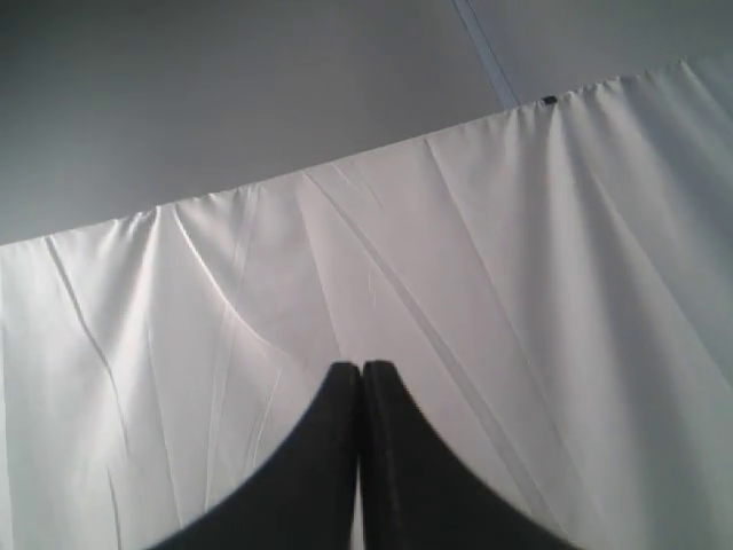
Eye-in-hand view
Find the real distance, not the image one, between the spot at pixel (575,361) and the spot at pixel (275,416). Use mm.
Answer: 310
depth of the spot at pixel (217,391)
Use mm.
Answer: 621
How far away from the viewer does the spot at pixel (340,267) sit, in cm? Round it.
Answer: 65
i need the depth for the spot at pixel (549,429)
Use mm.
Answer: 543
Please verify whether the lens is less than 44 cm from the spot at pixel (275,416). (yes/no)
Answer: no
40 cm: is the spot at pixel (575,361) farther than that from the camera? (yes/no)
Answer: yes
